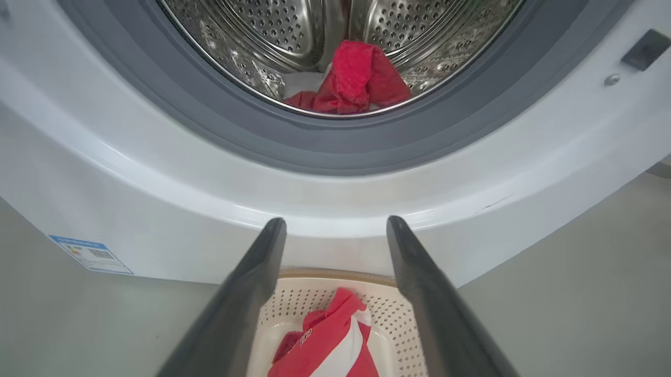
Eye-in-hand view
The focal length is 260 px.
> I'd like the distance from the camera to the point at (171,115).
About 0.193 m.
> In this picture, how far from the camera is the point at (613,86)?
About 0.173 m.
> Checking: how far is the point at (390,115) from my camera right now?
About 0.253 m.
